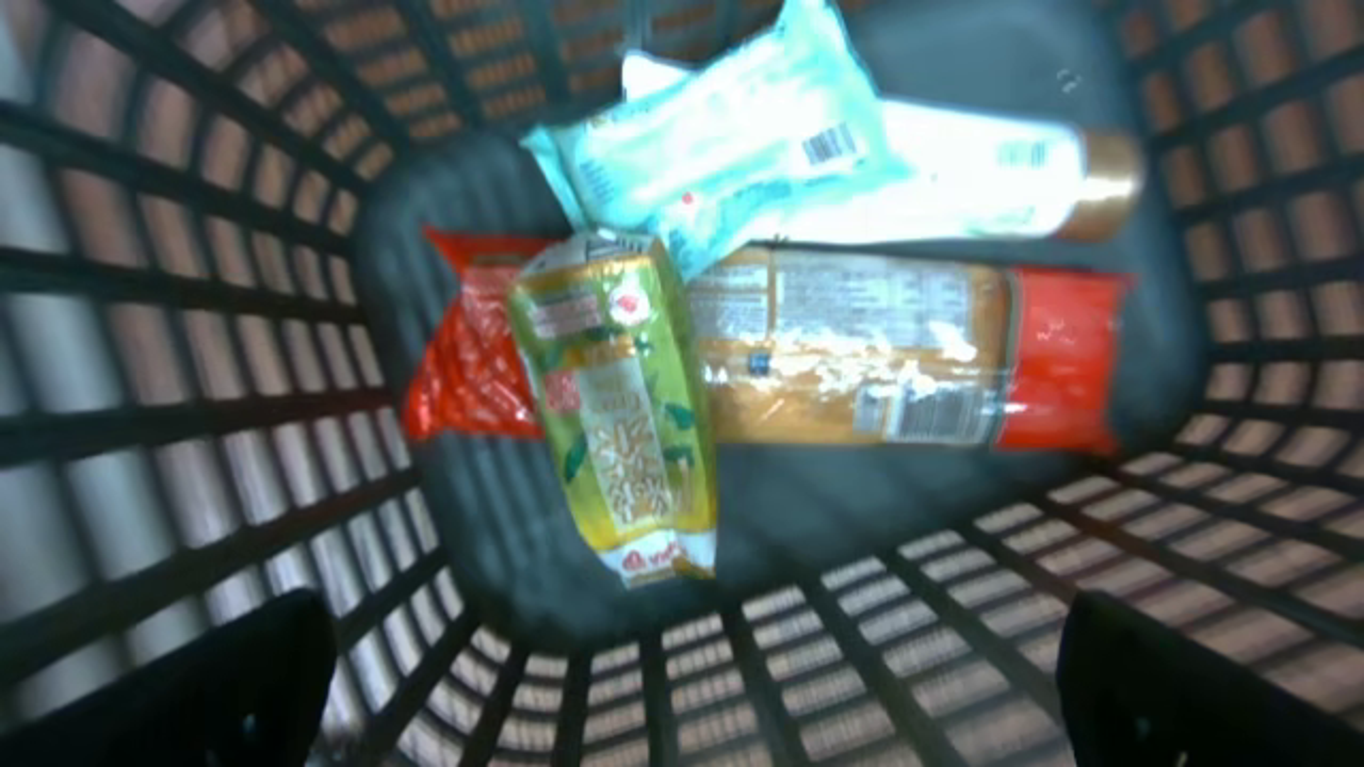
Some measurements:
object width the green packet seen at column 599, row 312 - 6 centimetres
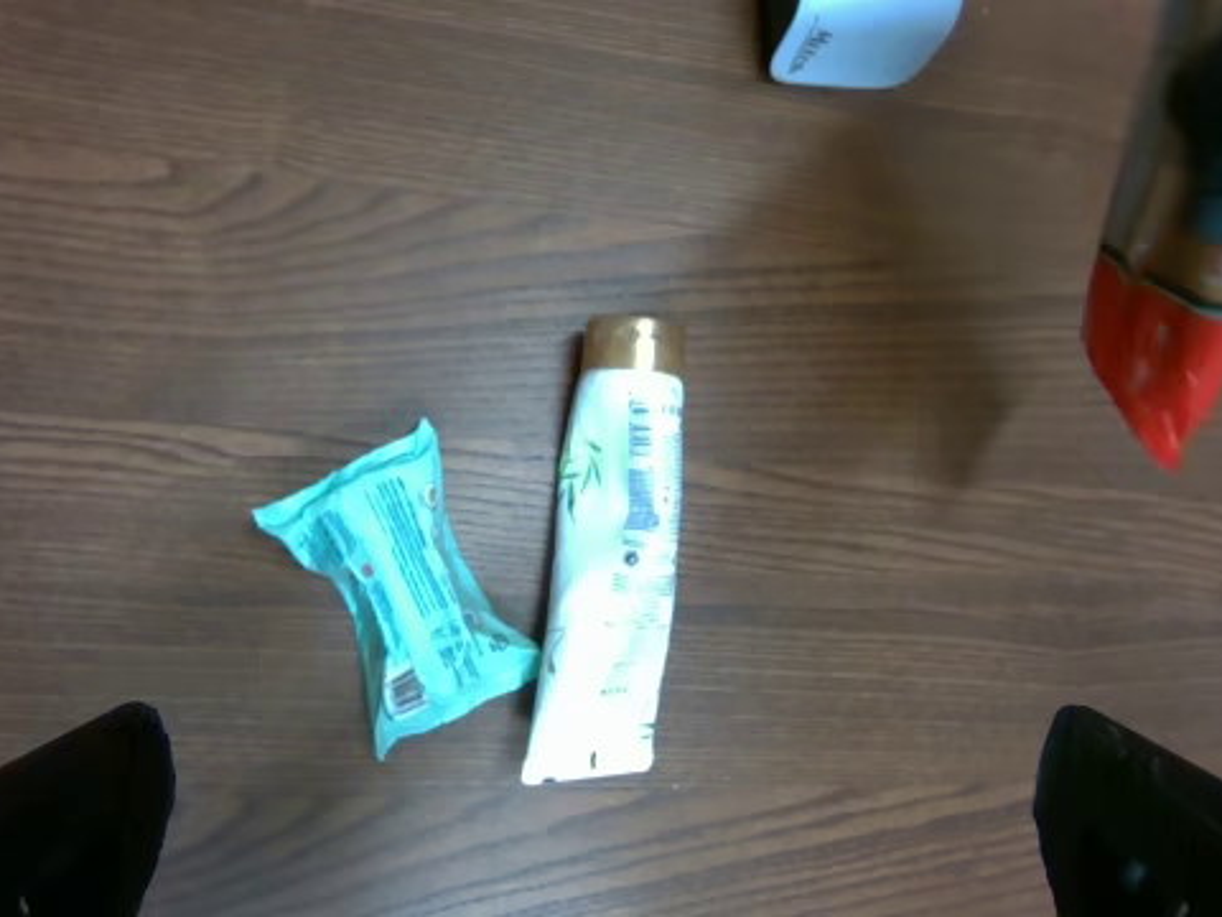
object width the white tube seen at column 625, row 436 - 5 centimetres
